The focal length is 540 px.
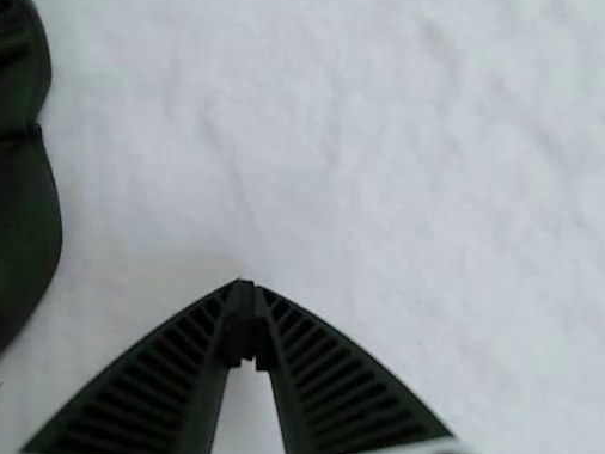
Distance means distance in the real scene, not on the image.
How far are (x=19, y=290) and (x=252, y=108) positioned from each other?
71 millimetres

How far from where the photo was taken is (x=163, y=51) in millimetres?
135

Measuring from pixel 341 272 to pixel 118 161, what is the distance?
0.063 meters

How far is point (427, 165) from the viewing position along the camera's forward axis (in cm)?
13.2

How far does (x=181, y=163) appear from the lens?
5.33 inches

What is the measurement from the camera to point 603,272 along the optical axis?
0.426ft

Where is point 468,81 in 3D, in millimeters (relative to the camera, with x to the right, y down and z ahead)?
(39, -35, 130)

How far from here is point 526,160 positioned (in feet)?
0.427

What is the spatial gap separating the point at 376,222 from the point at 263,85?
4.4cm

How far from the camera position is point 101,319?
5.42 inches

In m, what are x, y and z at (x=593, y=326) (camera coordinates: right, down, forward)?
(0.068, 0.023, 0.130)

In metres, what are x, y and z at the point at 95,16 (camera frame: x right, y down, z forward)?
(-0.053, -0.054, 0.136)

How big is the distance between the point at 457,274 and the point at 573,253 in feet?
0.088

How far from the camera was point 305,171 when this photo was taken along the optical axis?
0.133 metres

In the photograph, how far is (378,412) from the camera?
89 millimetres

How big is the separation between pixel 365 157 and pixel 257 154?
2.7 cm

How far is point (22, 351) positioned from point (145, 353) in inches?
2.37

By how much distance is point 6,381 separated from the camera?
0.458ft
